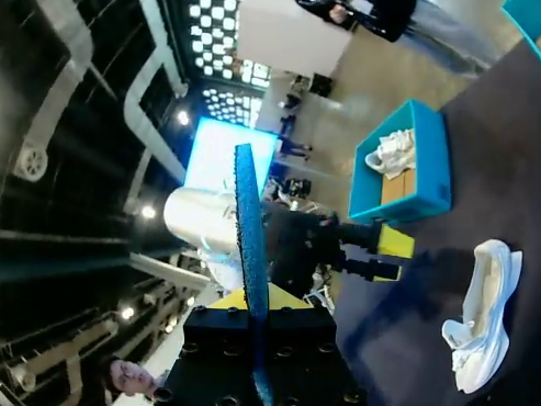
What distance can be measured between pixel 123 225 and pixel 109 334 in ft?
11.157

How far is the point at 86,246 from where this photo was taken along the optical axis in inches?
166.71

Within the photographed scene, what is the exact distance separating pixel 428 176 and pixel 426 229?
0.175 m

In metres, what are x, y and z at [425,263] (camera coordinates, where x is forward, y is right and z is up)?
(0.514, 0.424, -0.167)

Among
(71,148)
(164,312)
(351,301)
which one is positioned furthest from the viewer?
(164,312)

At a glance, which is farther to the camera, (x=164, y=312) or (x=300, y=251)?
(x=164, y=312)

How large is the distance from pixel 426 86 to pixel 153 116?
21.656ft

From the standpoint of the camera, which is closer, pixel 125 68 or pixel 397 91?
pixel 397 91

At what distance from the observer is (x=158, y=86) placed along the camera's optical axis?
18.345 ft

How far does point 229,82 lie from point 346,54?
3.979 metres

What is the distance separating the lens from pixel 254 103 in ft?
23.880

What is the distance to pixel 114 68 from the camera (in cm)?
376.2

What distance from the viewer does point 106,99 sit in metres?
3.952

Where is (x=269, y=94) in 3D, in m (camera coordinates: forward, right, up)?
(6.785, -0.012, 3.428)

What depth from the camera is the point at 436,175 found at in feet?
1.541

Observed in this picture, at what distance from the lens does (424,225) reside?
560 millimetres

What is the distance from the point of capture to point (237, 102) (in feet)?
23.932
